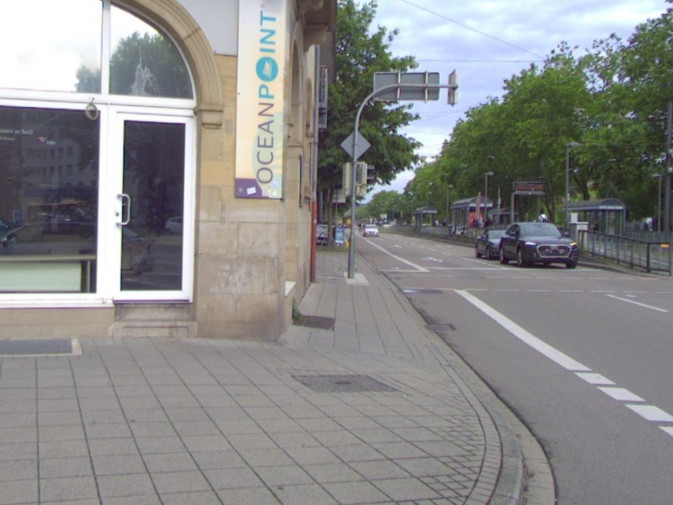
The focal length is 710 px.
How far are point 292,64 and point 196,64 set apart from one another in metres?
1.52

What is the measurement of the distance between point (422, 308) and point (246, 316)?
6.26 m

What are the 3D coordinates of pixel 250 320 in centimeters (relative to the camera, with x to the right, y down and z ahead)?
(-97, 72, 788)

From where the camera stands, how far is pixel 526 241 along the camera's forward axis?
88.2ft

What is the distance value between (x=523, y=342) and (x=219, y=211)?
483 cm

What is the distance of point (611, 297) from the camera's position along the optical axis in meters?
16.0

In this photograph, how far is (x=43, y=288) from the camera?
23.9 feet

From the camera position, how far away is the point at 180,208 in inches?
306

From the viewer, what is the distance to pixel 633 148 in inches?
2478

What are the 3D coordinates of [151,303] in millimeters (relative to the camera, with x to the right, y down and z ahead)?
(-2036, 552, 7622)

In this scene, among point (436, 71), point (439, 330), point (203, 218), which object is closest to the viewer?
point (203, 218)

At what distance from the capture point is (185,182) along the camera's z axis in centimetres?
772

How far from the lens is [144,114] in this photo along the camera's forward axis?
7527 mm

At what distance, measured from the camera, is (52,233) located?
1146 centimetres

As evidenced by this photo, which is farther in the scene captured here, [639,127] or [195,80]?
[639,127]

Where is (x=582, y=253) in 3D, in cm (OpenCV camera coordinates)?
(943, 1, 3029)

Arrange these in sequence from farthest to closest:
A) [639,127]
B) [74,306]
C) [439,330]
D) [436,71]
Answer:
[639,127] → [436,71] → [439,330] → [74,306]

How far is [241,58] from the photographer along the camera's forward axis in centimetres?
766

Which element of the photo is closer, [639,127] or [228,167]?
[228,167]

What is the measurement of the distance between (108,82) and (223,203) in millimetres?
1781

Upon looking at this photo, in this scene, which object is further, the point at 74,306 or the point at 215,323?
the point at 215,323

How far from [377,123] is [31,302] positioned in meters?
31.4

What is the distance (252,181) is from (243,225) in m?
0.48
